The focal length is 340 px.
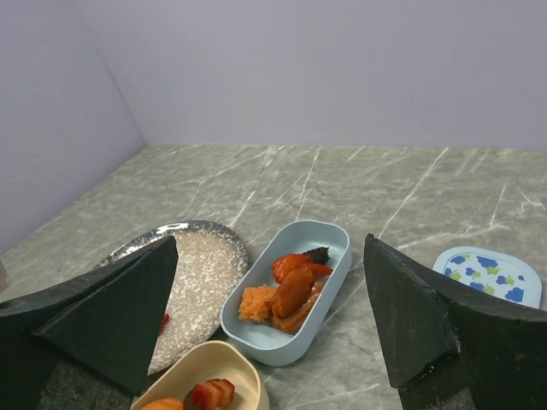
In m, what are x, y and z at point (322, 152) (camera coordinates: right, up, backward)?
(0.087, 0.104, -0.686)

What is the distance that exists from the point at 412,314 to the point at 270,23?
2.056 ft

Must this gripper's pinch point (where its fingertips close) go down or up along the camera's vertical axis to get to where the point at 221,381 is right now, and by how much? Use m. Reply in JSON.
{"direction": "down", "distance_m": 0.156}

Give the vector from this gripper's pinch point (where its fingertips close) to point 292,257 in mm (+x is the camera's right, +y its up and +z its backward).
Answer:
(21, -47, -259)

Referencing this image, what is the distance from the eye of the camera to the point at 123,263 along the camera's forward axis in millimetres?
107

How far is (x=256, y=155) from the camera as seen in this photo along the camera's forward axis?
0.747 m

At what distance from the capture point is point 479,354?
0.062m

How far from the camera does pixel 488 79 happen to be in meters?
0.505

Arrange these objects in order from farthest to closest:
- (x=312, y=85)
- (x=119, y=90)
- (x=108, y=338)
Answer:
1. (x=119, y=90)
2. (x=312, y=85)
3. (x=108, y=338)

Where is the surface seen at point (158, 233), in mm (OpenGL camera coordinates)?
(-208, -51, -574)

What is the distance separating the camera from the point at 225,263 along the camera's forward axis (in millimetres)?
486

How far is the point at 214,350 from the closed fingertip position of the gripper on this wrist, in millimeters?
249

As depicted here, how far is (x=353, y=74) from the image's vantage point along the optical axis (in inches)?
23.43

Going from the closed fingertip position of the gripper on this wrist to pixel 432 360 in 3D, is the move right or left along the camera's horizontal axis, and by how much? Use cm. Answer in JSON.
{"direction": "right", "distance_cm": 4.2}

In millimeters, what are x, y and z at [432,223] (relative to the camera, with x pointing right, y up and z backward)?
(210, -27, -461)

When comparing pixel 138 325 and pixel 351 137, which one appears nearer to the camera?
pixel 138 325

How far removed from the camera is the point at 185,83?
782mm

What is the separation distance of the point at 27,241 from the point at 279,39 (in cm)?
66.1

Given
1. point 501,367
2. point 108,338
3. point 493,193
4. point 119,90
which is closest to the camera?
point 501,367

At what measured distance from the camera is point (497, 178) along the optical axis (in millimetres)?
500

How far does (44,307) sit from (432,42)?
0.587 metres

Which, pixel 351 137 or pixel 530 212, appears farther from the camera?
pixel 351 137

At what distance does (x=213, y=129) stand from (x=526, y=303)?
0.706 metres

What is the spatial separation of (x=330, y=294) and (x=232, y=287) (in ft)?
0.438

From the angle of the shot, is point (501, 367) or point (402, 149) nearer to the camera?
point (501, 367)

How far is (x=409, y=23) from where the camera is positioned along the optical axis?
19.99 inches

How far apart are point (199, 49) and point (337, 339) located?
630mm
